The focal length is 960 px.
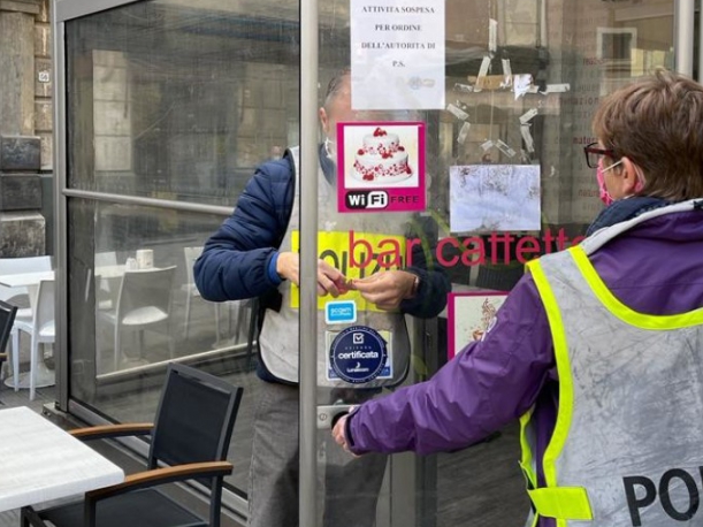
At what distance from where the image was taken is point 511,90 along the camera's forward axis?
244 centimetres

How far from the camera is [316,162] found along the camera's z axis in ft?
7.87

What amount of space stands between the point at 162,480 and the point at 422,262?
1.14m

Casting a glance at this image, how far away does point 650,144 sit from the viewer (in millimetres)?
1644

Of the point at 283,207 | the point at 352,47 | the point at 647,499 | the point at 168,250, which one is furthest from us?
the point at 168,250

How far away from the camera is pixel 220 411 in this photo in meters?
3.25

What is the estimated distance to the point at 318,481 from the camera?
2.49 m

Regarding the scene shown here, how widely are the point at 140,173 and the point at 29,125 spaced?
370 inches

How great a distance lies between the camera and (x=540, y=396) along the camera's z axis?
1679 mm

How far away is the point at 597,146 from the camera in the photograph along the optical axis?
5.71 ft

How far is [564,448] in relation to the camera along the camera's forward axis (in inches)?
63.9

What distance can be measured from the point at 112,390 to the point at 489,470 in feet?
11.6

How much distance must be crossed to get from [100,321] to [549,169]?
3.81 metres

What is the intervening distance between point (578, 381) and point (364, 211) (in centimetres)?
94

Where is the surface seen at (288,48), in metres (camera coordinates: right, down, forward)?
(-0.27, -0.90, 4.03)

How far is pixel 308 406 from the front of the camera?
2.45 m

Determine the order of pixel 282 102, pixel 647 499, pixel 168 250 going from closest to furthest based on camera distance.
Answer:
1. pixel 647 499
2. pixel 282 102
3. pixel 168 250

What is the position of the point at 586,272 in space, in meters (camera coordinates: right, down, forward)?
(0.39, 0.01, 1.61)

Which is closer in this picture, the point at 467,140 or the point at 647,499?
the point at 647,499

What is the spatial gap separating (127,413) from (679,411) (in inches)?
171

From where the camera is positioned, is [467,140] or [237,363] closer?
[467,140]

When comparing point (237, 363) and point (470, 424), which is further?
point (237, 363)

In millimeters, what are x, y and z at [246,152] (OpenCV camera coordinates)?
(-472, -500, 4318)
